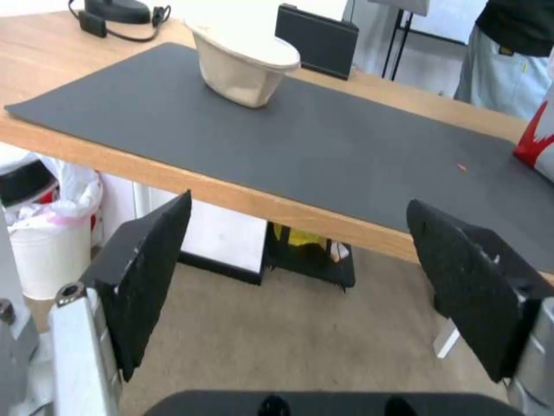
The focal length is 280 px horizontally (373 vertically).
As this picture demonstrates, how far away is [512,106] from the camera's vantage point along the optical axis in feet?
3.560

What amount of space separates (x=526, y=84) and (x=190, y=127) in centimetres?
128.8

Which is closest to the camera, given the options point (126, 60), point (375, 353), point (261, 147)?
point (261, 147)

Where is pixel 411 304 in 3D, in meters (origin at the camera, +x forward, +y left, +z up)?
(1.355, -0.658, -0.341)

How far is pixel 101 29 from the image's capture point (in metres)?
0.526

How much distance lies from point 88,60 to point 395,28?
261.2cm

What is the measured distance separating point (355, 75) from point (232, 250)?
0.741m

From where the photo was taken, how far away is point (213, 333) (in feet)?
3.481

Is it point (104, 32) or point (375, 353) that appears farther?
point (375, 353)

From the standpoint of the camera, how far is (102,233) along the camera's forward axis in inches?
45.21

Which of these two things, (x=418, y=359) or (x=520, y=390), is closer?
(x=520, y=390)

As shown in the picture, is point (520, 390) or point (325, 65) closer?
point (520, 390)

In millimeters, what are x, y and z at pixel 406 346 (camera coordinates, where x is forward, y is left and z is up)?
(1179, -551, -430)

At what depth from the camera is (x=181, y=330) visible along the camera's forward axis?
1.046m

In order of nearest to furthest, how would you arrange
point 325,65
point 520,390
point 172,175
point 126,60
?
point 520,390
point 172,175
point 126,60
point 325,65

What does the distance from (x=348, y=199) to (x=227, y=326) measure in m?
0.892

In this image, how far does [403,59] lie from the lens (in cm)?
273.4

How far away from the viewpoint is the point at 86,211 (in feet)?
3.090

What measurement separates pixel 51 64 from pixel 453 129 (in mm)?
715

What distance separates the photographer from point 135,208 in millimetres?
1082

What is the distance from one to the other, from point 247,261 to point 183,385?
45.6 cm

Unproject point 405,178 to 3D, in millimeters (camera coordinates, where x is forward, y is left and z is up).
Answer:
(375, -174, 32)

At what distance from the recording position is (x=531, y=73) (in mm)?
1038
